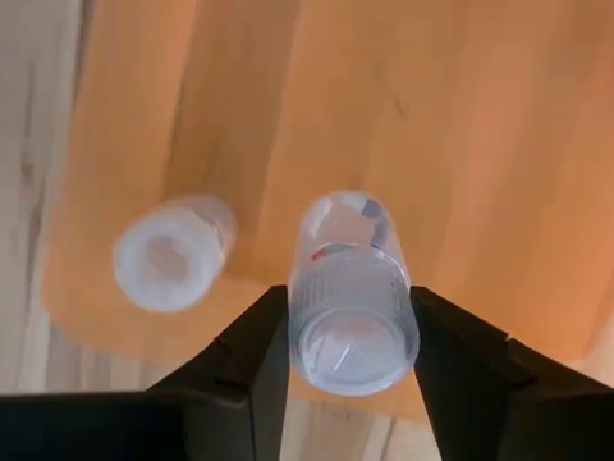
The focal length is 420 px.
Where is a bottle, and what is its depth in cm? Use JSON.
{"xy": [352, 320], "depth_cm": 9.6}
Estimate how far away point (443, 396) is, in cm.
8.0
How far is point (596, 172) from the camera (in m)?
0.198
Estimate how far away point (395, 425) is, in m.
0.221
